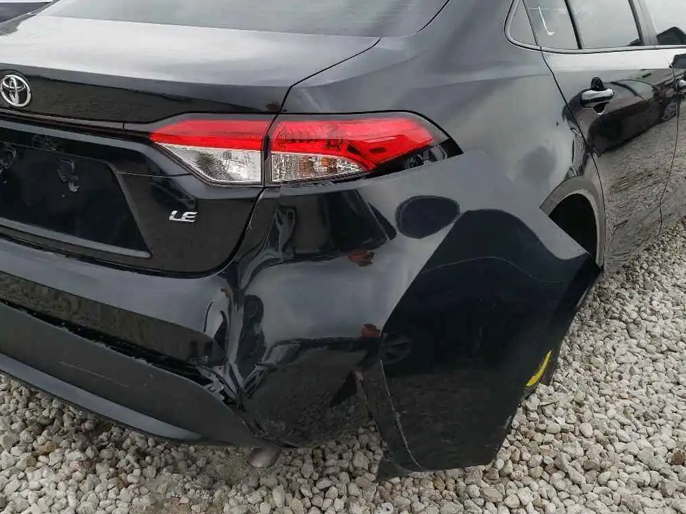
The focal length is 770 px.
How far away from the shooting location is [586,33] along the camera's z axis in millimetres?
2428

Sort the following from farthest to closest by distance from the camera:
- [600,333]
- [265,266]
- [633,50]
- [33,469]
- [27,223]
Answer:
[600,333]
[633,50]
[33,469]
[27,223]
[265,266]

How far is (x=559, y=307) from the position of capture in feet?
6.19

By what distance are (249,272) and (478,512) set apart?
103cm

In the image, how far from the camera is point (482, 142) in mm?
1799

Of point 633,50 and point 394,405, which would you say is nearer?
point 394,405

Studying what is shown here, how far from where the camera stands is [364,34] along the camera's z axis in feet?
5.88

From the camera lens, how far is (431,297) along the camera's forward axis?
164cm

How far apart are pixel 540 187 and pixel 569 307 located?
1.04ft

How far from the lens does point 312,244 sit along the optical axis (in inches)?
61.1

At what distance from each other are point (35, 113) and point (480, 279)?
1066 mm

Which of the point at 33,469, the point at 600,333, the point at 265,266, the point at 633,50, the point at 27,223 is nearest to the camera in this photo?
the point at 265,266

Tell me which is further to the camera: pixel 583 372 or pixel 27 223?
pixel 583 372

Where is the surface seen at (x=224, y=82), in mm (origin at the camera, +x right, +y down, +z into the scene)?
(-240, -353, 1545)

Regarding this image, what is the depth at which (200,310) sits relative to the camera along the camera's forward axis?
1589mm

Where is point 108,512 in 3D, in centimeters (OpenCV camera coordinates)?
(-62, 68, 207)

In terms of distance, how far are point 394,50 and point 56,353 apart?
1.05 meters

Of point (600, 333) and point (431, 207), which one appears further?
point (600, 333)

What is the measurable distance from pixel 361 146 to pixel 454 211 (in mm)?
267

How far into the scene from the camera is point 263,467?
2.25 m

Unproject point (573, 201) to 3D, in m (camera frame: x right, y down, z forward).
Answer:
(0.66, -0.16, 2.21)

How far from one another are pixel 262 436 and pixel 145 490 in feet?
2.22

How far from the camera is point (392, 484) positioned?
221cm
